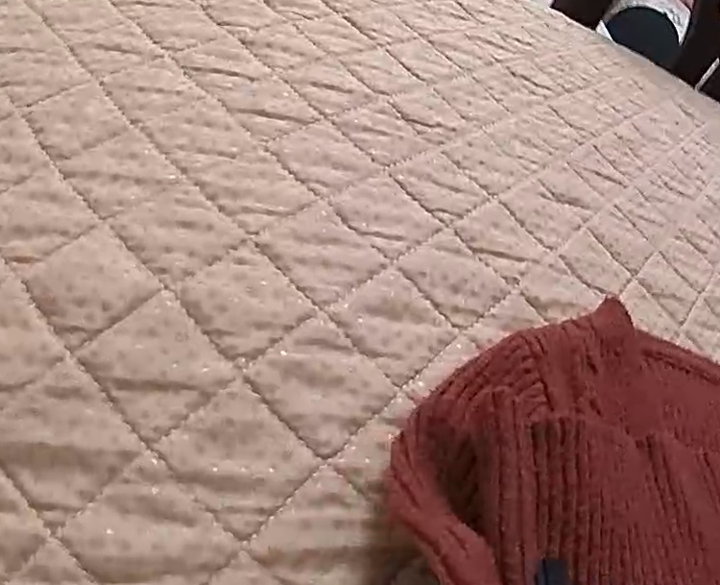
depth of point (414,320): 16.7 centimetres
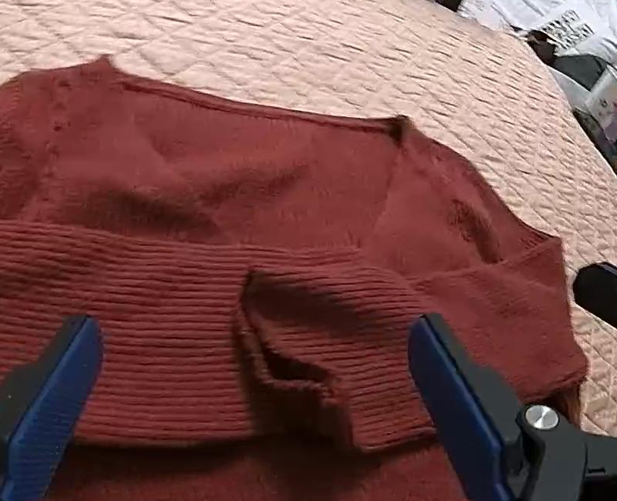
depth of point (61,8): 22.9 centimetres
